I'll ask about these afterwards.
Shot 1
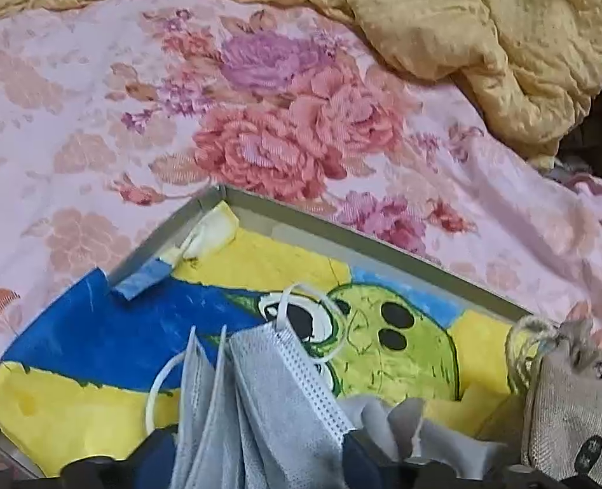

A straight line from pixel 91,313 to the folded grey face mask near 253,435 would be 118 mm long.
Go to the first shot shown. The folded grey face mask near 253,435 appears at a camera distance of 165 mm.
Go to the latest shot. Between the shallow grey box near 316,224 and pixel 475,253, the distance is 165 mm.
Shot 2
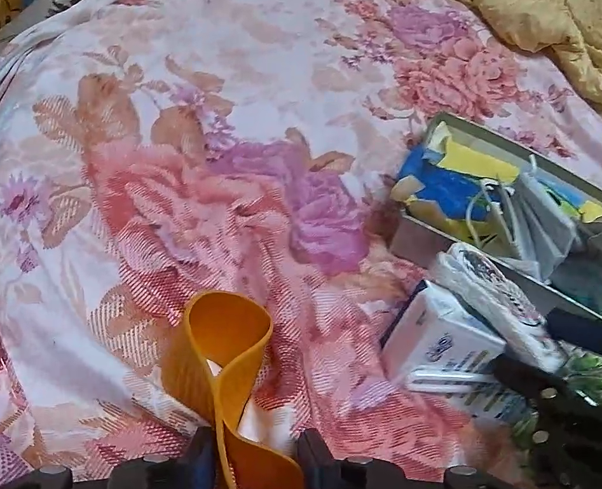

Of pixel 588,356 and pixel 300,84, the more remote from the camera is pixel 300,84.
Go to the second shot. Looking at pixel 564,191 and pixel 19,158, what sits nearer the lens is pixel 19,158.
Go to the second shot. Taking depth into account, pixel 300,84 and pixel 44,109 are 325 mm apart.
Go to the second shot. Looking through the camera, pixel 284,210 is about 289 mm away.
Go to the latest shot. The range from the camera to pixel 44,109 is 233 mm.
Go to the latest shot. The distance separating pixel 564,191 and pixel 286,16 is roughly 426 mm.
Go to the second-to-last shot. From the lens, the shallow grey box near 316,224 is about 352 mm away.
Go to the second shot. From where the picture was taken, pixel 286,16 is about 618 mm away.
